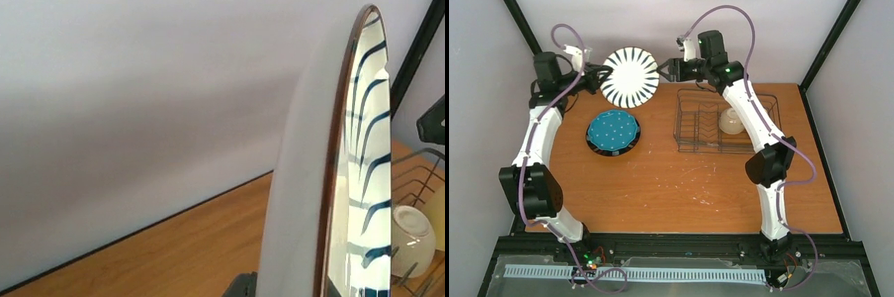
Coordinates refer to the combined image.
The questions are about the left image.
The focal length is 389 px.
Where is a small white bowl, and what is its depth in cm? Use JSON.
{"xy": [411, 238], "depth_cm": 55.7}
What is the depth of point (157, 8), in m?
0.372
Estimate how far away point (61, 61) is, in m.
0.335
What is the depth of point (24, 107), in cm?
33.4
